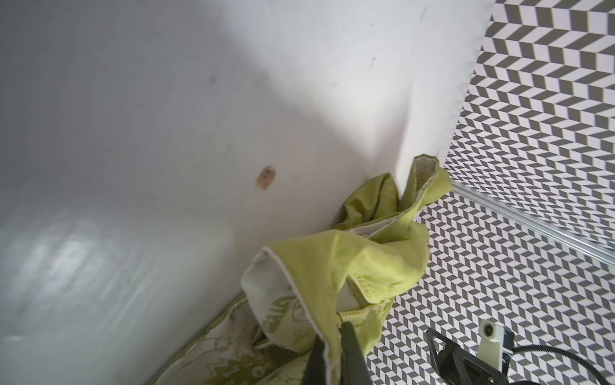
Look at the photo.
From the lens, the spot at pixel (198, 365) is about 119mm away.
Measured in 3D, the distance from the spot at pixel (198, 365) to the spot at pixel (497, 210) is 920mm.
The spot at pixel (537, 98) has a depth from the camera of 394mm.
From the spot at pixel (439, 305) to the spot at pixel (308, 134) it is 835mm.
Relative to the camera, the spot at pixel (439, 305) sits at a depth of 764mm.
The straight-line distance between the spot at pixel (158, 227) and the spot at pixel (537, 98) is 580mm.
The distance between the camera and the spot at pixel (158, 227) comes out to 78mm.
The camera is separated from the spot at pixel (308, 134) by 125mm.
